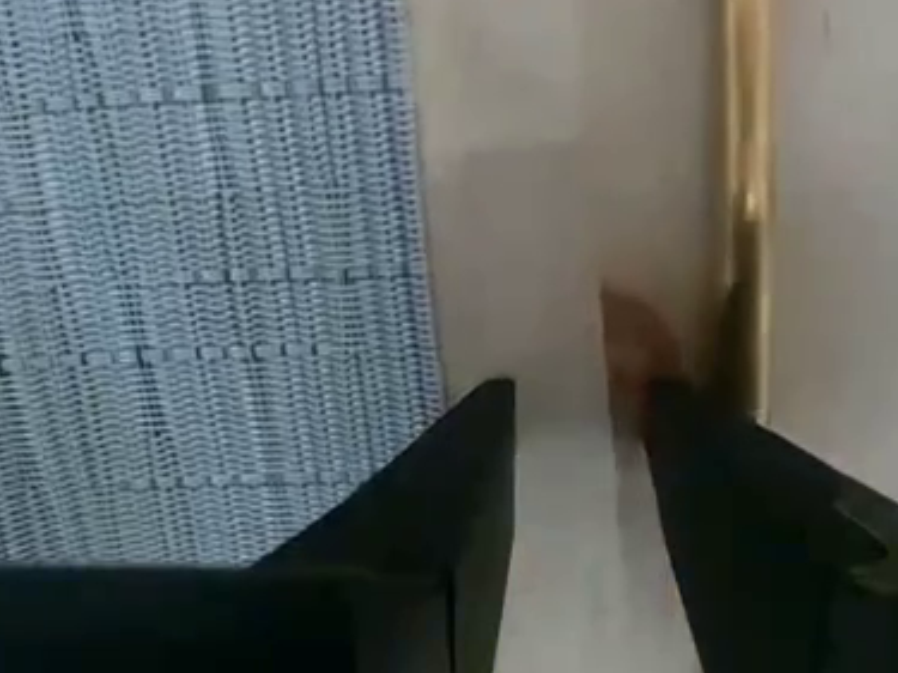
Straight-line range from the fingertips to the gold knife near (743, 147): 4.1 centimetres.
